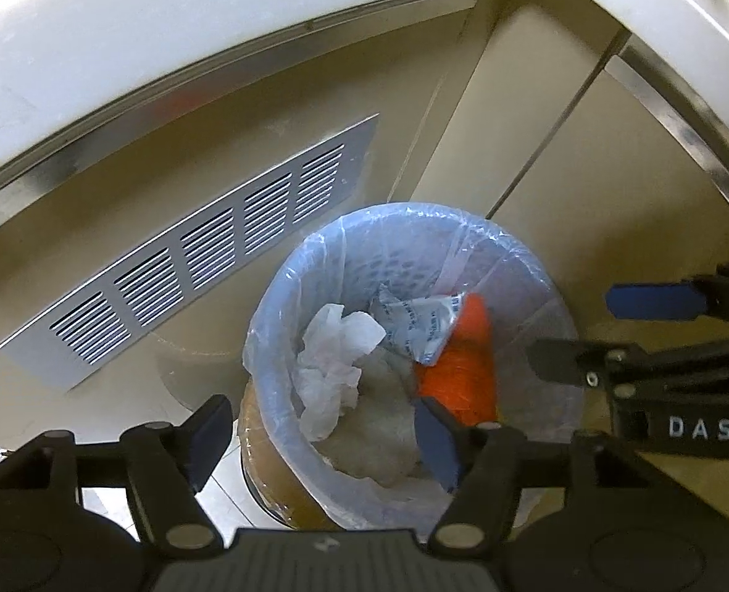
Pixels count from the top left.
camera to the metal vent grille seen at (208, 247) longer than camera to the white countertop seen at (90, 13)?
yes
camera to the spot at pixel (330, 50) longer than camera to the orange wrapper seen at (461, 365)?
no
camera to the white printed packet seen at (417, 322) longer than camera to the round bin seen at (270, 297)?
yes
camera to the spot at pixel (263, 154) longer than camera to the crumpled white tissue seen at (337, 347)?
no
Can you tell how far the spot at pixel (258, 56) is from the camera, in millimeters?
The distance between the lens and the spot at pixel (258, 56) is 148 millimeters.
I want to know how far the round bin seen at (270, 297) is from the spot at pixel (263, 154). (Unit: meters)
Measured in 3D, the distance from the round bin seen at (270, 297) to the spot at pixel (263, 154) is 0.120 meters.
